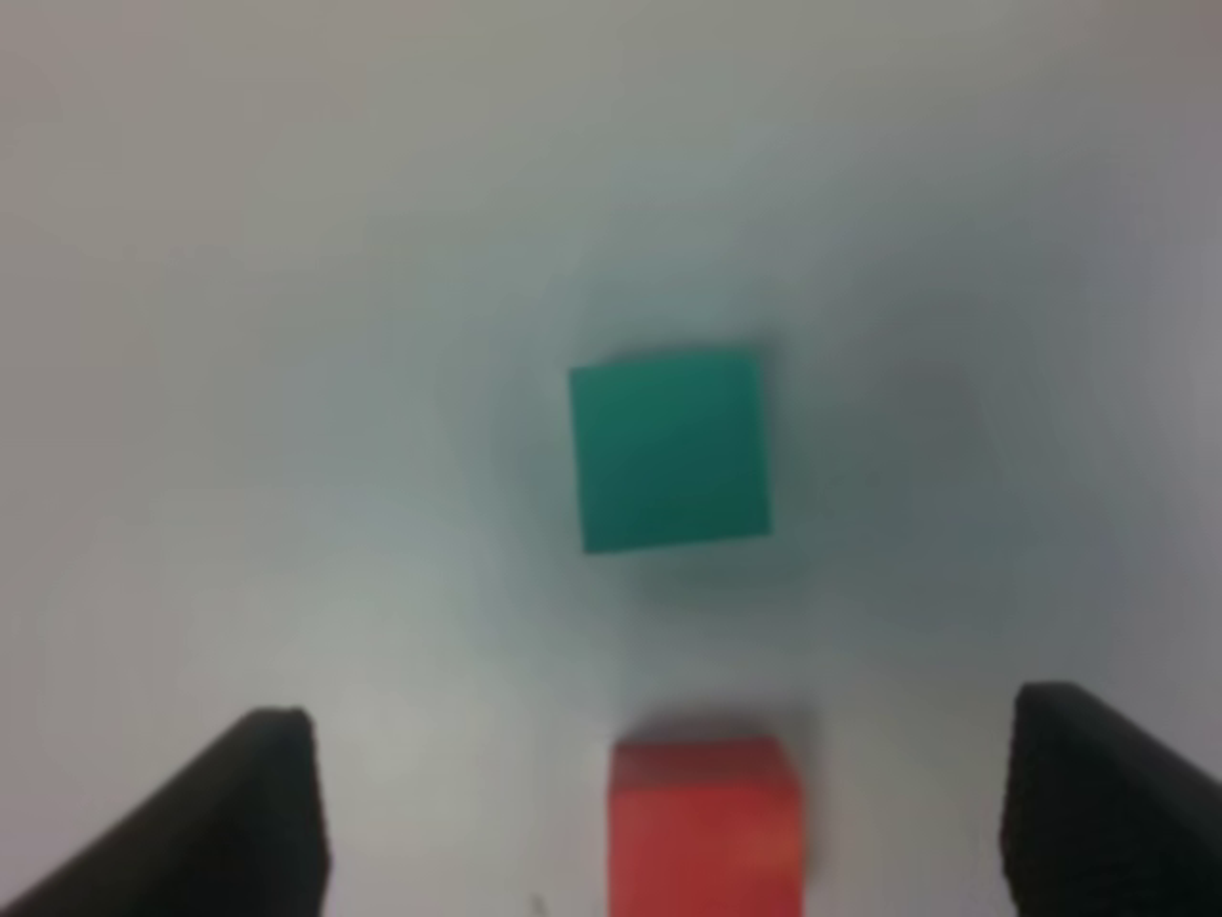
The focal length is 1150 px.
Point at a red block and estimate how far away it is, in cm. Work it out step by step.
Pixel: (707, 812)
Edges: (610, 828), (802, 828)
Size in pixels = 802 - 610 = 192 px
Real size ≈ 3.8 cm
Distance = focal length × real size / size in pixels = 1150 × 3.8 / 192 = 22.8 cm
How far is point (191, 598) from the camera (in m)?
0.262
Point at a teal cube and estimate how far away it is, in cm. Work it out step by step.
Pixel: (669, 428)
Edges: (660, 357), (679, 543)
Size in pixels = √((679 - 660)² + (543 - 357)²) = 187 px
Real size ≈ 3.8 cm
Distance = focal length × real size / size in pixels = 1150 × 3.8 / 187 = 23.4 cm
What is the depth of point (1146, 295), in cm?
25.9
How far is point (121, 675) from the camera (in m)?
0.261
